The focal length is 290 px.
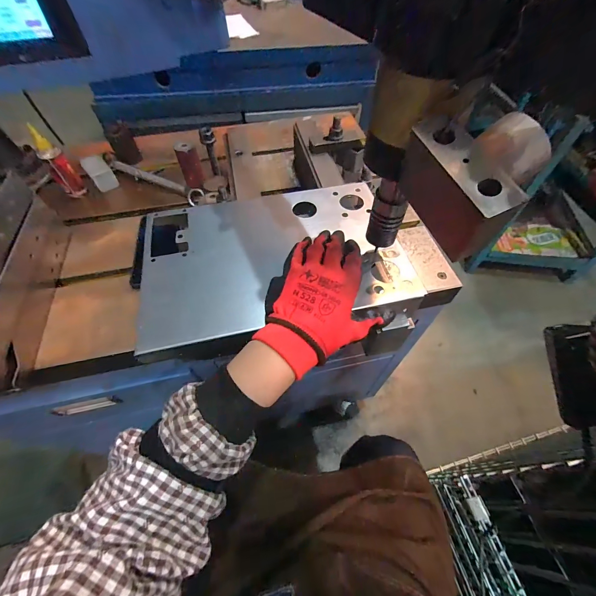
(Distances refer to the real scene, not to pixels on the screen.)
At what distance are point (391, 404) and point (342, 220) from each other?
91.4 cm

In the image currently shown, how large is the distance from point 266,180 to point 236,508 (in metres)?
0.62

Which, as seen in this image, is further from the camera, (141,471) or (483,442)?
(483,442)

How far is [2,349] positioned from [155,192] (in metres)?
0.41

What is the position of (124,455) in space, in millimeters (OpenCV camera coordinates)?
(-135, 122, 224)

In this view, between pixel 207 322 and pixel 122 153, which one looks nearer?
pixel 207 322

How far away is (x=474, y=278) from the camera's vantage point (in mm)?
1343

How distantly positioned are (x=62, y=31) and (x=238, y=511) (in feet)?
2.80

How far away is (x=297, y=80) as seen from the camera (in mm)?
1089

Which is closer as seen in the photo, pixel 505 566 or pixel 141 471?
pixel 141 471

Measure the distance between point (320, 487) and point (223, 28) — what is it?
89.6cm

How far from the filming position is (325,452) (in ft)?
3.36

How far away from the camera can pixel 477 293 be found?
1.33 meters

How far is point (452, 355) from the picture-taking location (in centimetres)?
117.5

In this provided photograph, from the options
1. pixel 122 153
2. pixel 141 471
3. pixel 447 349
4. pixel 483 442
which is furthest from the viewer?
pixel 447 349

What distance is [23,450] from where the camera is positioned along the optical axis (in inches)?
49.35

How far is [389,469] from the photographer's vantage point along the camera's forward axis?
54.2 cm

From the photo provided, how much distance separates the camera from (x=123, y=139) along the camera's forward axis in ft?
2.14

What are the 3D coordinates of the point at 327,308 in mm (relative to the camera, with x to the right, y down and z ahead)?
(26, 9, 258)

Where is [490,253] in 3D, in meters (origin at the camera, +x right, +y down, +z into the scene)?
(0.898, -0.208, 1.348)

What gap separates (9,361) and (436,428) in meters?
1.19

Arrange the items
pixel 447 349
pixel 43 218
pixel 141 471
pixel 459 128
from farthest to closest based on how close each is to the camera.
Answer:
pixel 447 349 > pixel 43 218 > pixel 141 471 > pixel 459 128

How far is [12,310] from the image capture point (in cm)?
38.4
